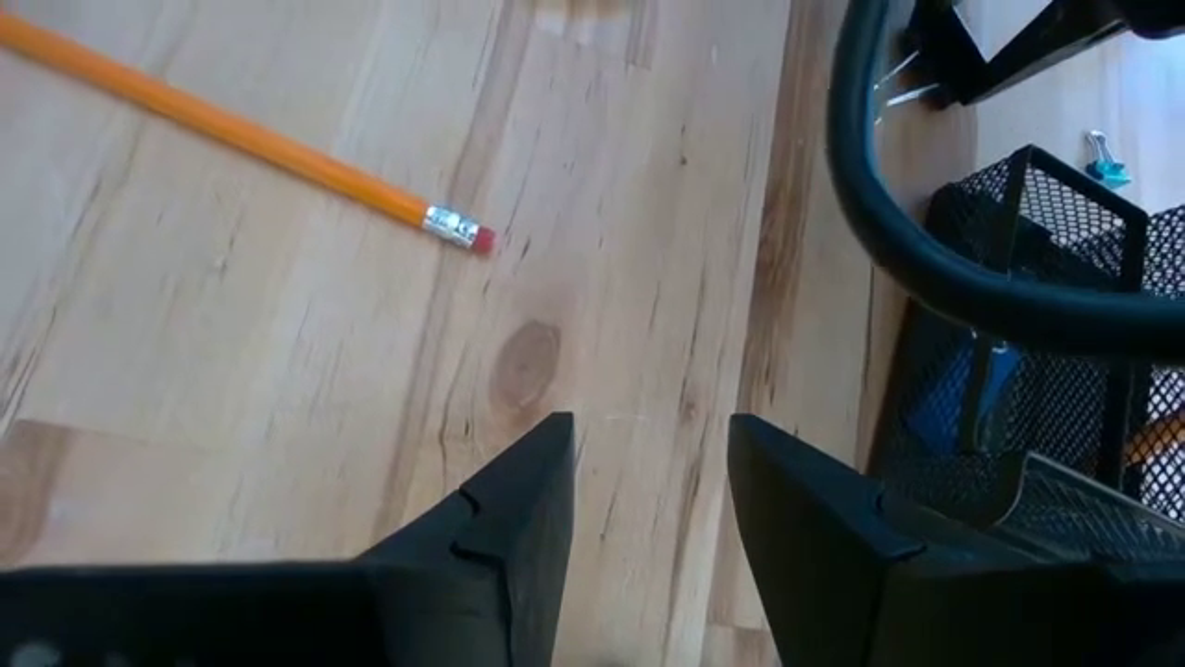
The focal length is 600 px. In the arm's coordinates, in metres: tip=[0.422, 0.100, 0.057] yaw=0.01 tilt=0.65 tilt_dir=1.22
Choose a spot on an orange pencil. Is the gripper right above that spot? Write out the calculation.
Orange pencil: pixel (34, 43)
Going straight down, the gripper lands at: (585, 453)
Offset right in the picture ≈ -0.142 m
Offset up in the picture ≈ 0.096 m
Picture right, in the arm's axes = (cos(yaw), sin(yaw)) = (cos(0.01), sin(0.01)) = (1.000, 0.010)
Picture up, in the arm's axes = (-sin(yaw), cos(yaw)) = (-0.010, 1.000)
Move = offset right * picture right + offset up * picture up = -0.142 * (1.000, 0.010) + 0.096 * (-0.010, 1.000) = (-0.143, 0.095) m
New position = tip + move = (0.422, 0.100) + (-0.143, 0.095) = (0.279, 0.195) m
Length of the move = sqrt((-0.143)^2 + 0.095^2) = 0.172 m
Lined up (within 0.02 m)? 0.172 >= 0.02, so no
